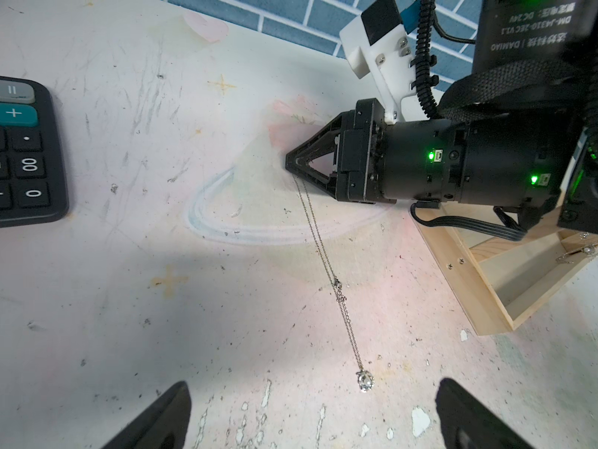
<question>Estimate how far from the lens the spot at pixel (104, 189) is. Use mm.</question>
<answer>Roughly 207 mm.</answer>
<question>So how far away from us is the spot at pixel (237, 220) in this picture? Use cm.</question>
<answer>23.0 cm.</answer>
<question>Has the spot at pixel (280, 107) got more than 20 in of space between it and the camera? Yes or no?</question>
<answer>no</answer>
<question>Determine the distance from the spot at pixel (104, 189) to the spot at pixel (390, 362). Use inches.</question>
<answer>The distance is about 10.7 in.</answer>
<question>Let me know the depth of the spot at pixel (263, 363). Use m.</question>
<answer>Roughly 0.186 m.</answer>
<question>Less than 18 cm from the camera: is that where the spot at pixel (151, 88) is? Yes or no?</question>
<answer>no</answer>
